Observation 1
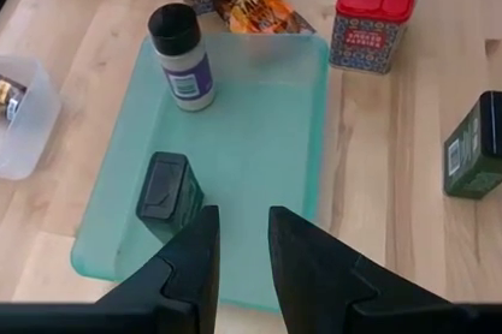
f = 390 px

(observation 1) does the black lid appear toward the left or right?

Left

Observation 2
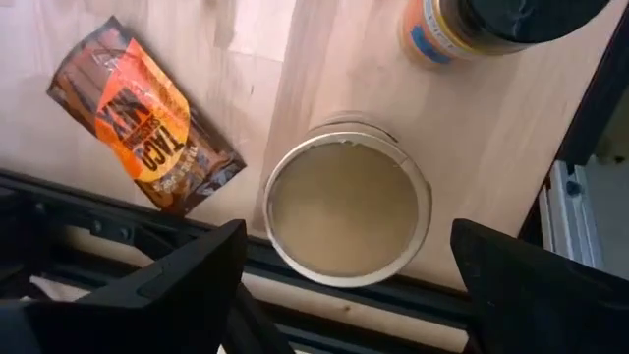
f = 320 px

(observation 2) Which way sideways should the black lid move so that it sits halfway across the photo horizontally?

Left

